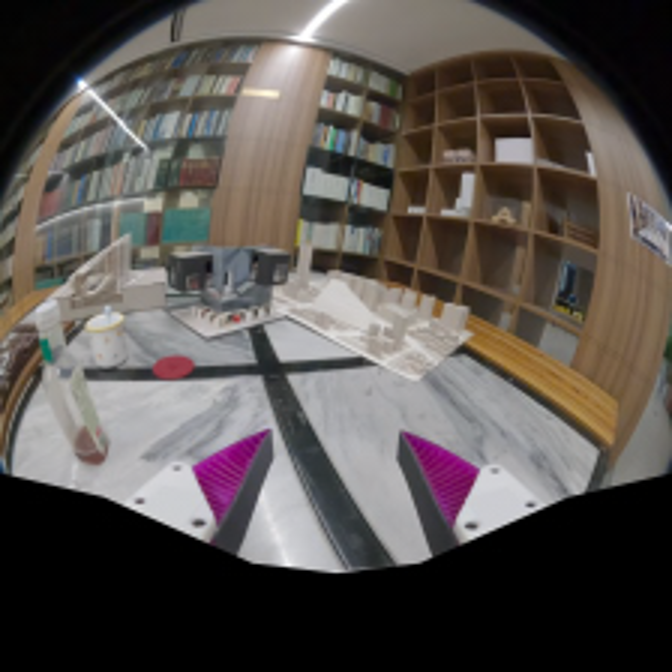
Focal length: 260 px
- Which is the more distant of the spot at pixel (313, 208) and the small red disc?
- the spot at pixel (313, 208)
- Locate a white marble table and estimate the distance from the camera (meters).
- (361, 421), 0.398 metres
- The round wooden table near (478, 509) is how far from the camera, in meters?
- can't see any round wooden table
